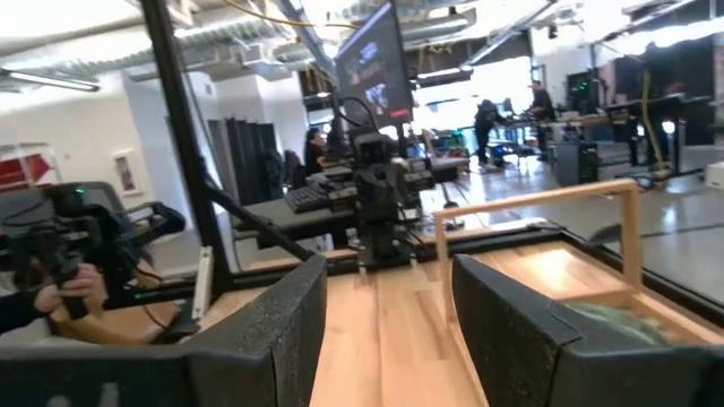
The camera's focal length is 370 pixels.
Prompt: What's the distance from my viewpoint to the surface at 113,158?
Response: about 4.72 m

Prompt: Which sits closer to the camera, the surface at 543,159 or the surface at 307,274, in this frame?
Response: the surface at 307,274

Prompt: Depth estimate for the surface at 715,150, please.
Response: about 4.30 m

Prompt: How far from the camera would you say the surface at 548,184 is?
Response: about 4.86 m

Prompt: In this picture, how far from the camera is the surface at 596,84?
Response: about 4.97 m

Prompt: Tell me the distance between the camera and the surface at 499,112.
Response: about 5.52 m

Prompt: Can you measure the surface at 113,158 to the surface at 499,112?
Response: about 5.41 m

